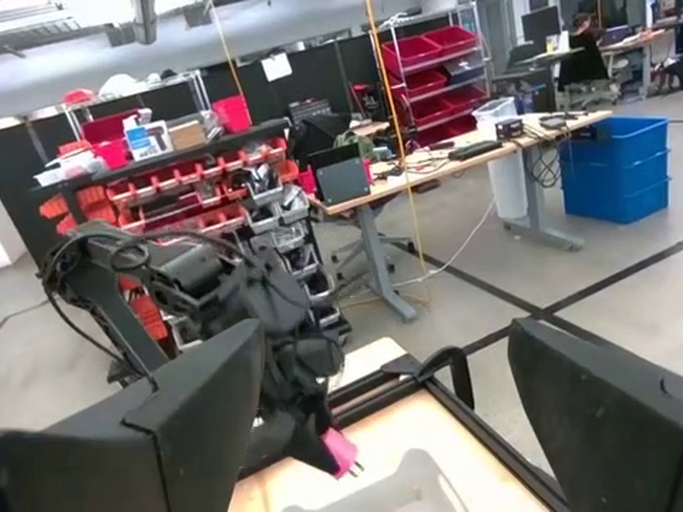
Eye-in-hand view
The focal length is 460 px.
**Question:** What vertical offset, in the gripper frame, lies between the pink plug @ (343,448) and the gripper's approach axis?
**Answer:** 31.8 cm down

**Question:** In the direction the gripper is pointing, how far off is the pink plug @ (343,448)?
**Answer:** 30.1 cm

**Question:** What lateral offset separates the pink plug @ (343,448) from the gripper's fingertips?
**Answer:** 0.7 cm to the left

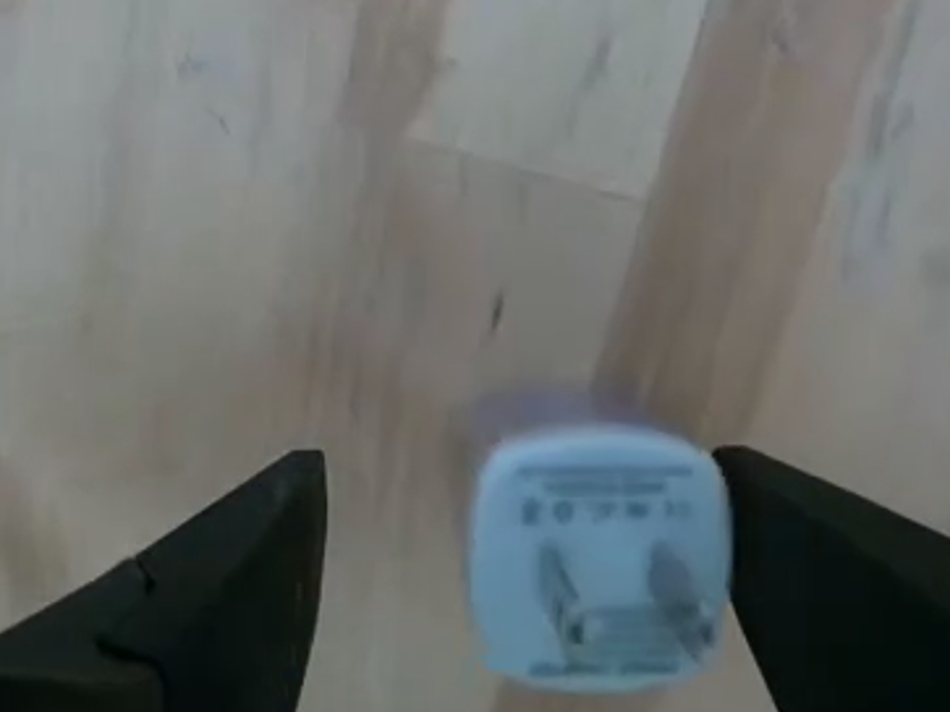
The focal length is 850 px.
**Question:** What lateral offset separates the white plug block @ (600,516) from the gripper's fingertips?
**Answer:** 0.8 cm to the right

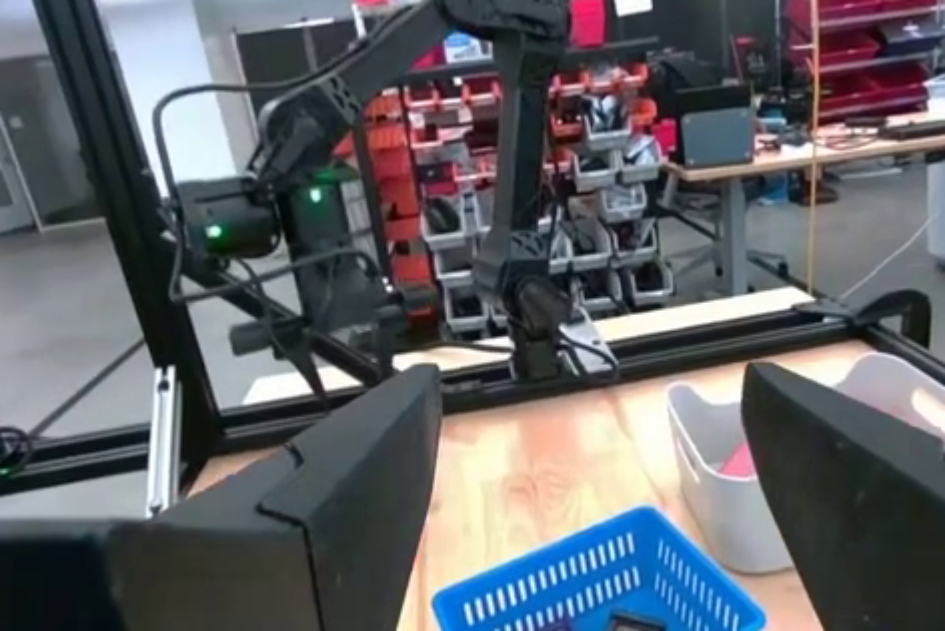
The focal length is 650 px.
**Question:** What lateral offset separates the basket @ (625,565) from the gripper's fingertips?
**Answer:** 5.4 cm to the right

